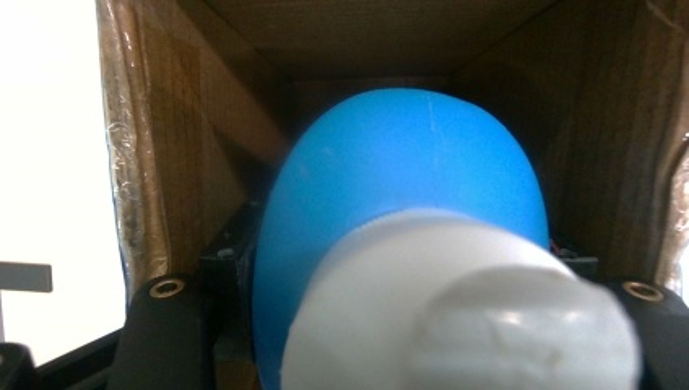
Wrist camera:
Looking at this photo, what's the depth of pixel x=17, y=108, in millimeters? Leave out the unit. 242
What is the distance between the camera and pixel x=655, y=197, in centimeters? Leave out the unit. 6.7
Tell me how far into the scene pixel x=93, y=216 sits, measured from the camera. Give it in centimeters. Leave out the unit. 25.0
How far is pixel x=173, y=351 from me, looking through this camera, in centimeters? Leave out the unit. 5.8
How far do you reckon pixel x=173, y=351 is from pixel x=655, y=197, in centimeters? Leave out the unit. 9.2
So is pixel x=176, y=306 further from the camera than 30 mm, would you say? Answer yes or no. Yes.
